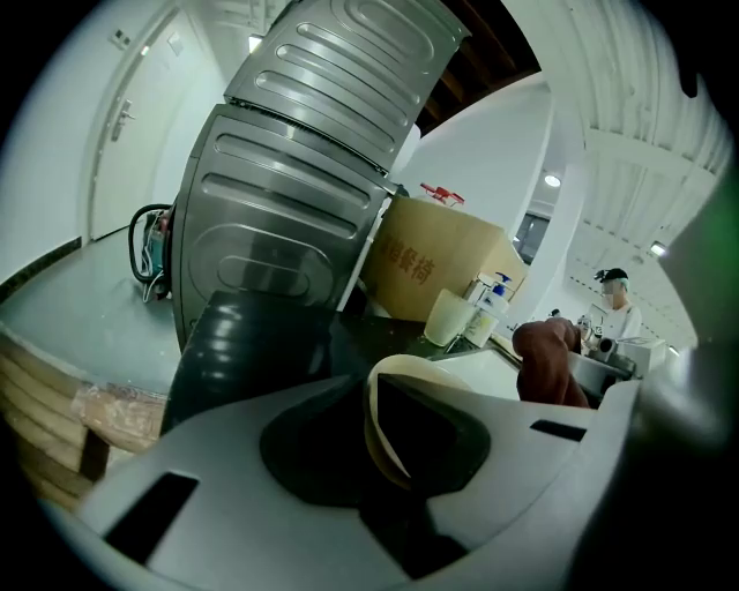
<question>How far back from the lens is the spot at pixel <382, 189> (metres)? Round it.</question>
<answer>0.47 metres</answer>
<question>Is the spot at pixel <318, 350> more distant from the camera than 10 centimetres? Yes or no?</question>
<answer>yes</answer>
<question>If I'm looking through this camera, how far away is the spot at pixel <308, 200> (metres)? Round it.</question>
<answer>0.40 metres</answer>
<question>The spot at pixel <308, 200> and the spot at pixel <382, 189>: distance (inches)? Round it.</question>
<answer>8 inches</answer>
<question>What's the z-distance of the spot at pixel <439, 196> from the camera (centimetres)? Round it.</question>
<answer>68 centimetres</answer>
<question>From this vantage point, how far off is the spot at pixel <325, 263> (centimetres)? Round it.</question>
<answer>50 centimetres</answer>
